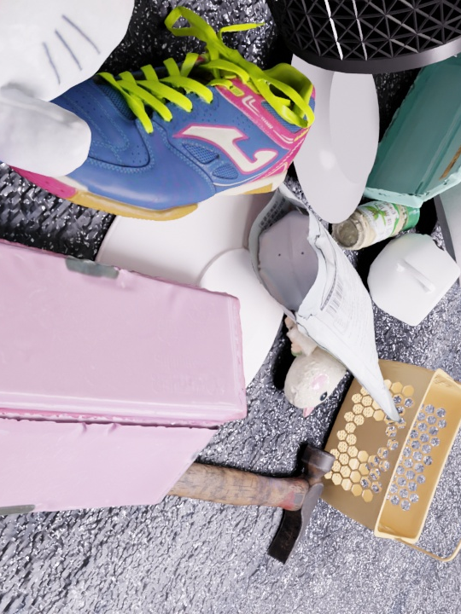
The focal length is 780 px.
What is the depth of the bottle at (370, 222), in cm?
76.4
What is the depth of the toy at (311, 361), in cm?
73.8
